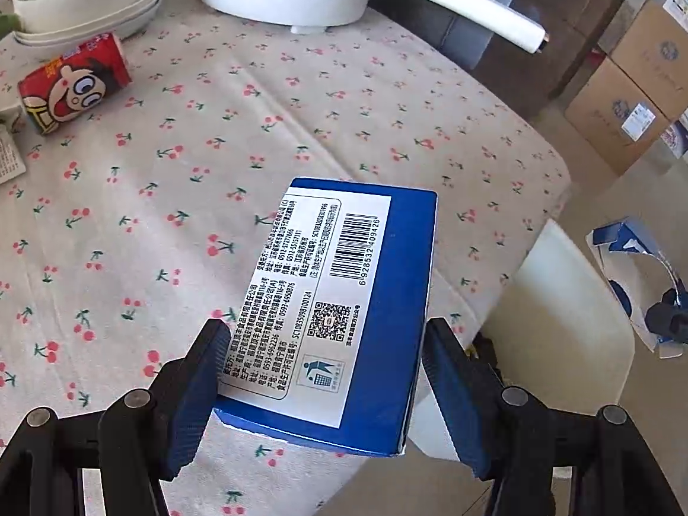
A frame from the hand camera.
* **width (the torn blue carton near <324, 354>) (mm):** 57
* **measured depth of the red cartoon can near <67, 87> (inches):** 8
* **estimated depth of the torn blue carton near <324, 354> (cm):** 10
